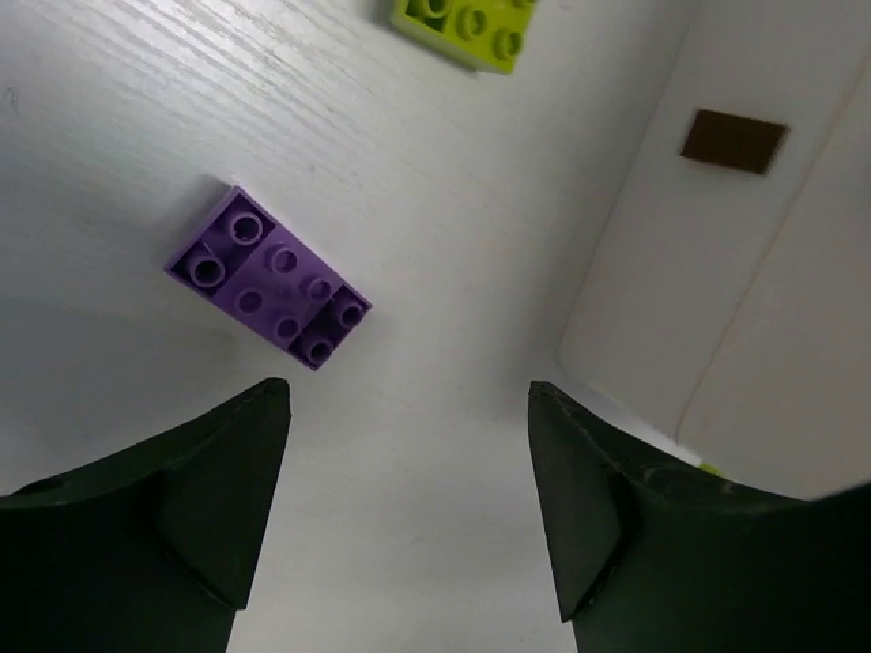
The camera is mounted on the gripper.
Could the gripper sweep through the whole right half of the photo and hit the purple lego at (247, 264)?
No
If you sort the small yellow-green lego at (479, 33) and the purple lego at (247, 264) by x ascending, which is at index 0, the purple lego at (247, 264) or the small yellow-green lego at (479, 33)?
The purple lego
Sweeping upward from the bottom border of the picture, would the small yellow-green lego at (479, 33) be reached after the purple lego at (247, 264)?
Yes
